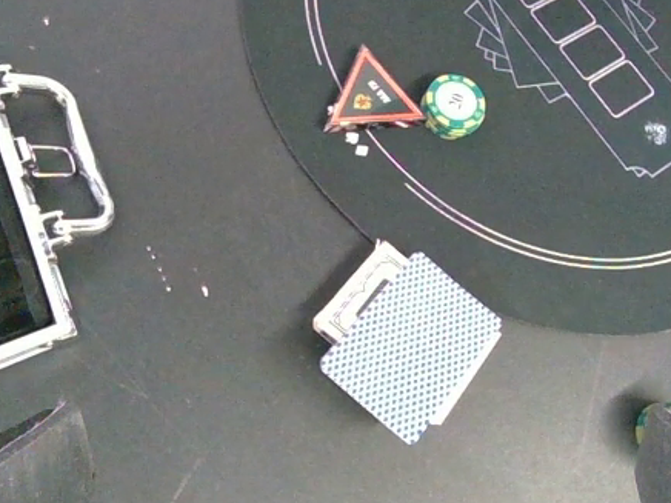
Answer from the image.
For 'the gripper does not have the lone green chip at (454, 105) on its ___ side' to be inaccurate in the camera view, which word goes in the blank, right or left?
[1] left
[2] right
2
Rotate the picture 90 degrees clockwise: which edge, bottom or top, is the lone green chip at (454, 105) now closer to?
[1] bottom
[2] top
1
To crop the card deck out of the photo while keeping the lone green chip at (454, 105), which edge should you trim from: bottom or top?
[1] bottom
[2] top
1
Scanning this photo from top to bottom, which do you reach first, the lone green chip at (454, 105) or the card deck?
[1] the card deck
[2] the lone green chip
2
